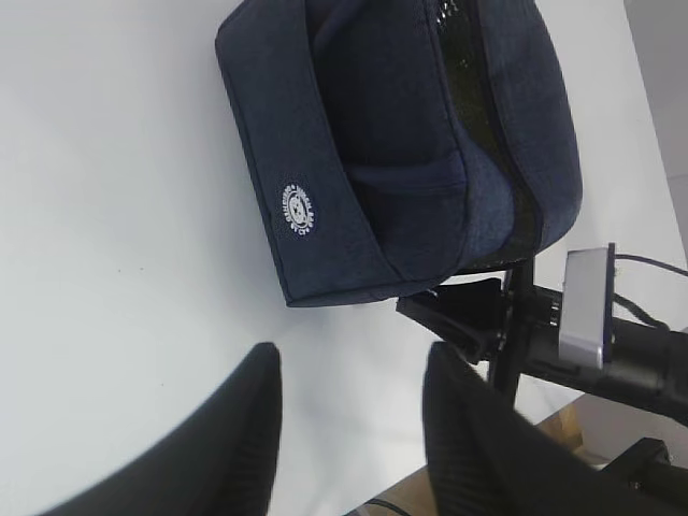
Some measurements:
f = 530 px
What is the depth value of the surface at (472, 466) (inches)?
3.3

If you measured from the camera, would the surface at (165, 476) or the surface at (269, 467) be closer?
surface at (165, 476)

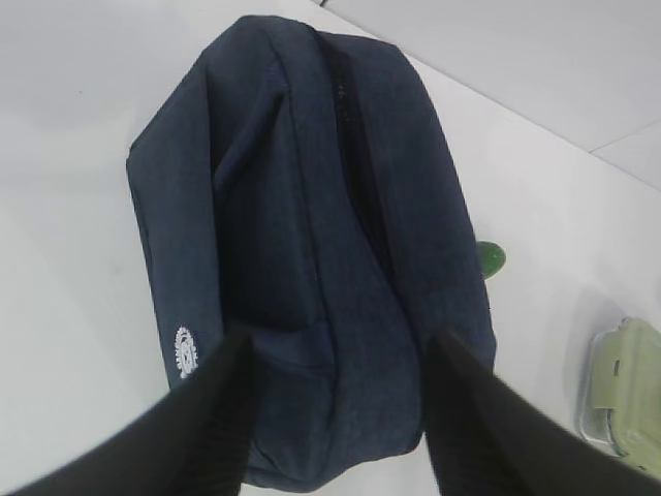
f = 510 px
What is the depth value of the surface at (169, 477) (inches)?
2.5

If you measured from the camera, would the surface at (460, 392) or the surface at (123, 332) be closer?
surface at (460, 392)

